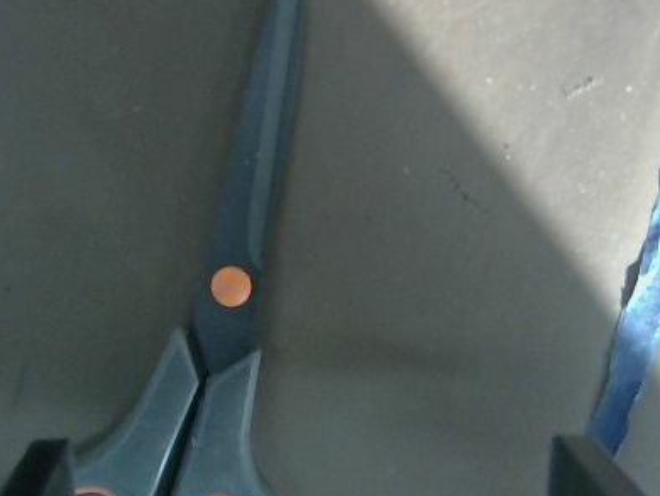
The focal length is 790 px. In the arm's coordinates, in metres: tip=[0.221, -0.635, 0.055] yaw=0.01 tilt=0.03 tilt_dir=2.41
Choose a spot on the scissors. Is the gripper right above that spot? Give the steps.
Scissors: pixel (178, 456)
Spot straight below the gripper: (307, 377)
Error right in the image: about -0.033 m
Error up in the image: about -0.018 m
Image right, in the arm's axes = (cos(yaw), sin(yaw)) = (cos(0.01), sin(0.01)) = (1.000, 0.010)
Image up, in the arm's axes = (-sin(yaw), cos(yaw)) = (-0.010, 1.000)
Move = error right * image right + error up * image up = -0.033 * (1.000, 0.010) + (-0.018) * (-0.010, 1.000) = (-0.033, -0.018) m
Target = tip + move = (0.221, -0.635) + (-0.033, -0.018) = (0.188, -0.653) m
Distance to move = sqrt((-0.033)^2 + (-0.018)^2) = 0.038 m
Lined up (within 0.02 m)? 0.038 >= 0.02, so no
